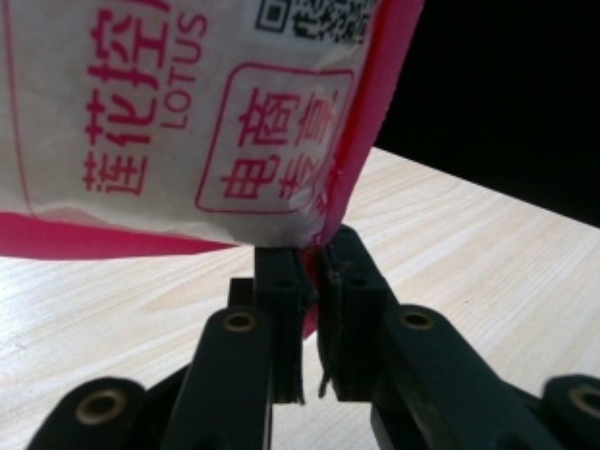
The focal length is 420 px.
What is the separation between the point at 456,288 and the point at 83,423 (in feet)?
0.675

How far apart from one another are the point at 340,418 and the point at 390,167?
0.246 m

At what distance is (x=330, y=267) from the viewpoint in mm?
86

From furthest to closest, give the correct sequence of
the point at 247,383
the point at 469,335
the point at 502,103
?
1. the point at 502,103
2. the point at 469,335
3. the point at 247,383

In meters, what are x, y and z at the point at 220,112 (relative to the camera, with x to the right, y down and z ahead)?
(-0.013, -0.018, 0.065)

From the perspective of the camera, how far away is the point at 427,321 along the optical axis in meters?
0.072

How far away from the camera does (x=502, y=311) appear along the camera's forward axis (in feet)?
0.694

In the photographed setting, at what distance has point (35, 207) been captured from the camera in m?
0.086

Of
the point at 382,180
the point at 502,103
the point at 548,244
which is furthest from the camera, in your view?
the point at 502,103

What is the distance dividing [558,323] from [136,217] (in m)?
0.203

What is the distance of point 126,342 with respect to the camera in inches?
6.93

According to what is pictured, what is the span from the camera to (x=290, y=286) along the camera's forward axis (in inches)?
3.04

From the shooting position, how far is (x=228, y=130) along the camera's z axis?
6.7cm

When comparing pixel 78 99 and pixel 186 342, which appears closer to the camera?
pixel 78 99

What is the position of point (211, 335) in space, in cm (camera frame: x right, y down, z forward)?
(-1.4, 1.8, 6.6)

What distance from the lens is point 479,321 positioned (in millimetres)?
204

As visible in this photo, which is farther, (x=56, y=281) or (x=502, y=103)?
(x=502, y=103)

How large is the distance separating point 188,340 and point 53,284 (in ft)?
0.274

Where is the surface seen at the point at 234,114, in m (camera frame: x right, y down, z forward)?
(-0.011, -0.017, 0.066)

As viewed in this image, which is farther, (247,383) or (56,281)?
(56,281)

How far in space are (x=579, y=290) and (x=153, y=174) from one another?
0.778 feet

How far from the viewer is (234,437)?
0.153ft

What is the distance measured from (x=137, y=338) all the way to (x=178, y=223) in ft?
0.384
